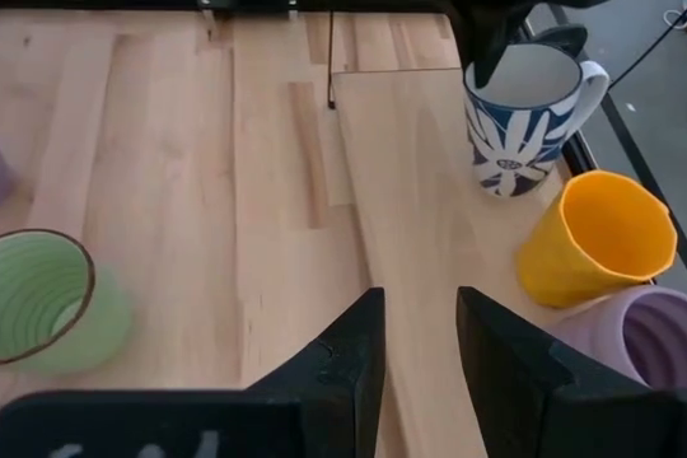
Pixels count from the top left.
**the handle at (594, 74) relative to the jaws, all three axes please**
142 mm right, 58 mm up and 229 mm forward

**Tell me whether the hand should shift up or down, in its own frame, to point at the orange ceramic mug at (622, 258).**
down

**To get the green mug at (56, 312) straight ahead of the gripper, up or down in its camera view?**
down

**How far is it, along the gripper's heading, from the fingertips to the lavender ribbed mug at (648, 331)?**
159 mm

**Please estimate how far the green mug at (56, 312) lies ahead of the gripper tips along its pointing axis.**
194 mm

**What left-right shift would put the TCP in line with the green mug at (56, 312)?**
279 mm left

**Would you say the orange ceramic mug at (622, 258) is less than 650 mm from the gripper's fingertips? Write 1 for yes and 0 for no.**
1

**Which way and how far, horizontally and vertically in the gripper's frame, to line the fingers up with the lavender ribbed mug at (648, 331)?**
179 mm right and 116 mm down

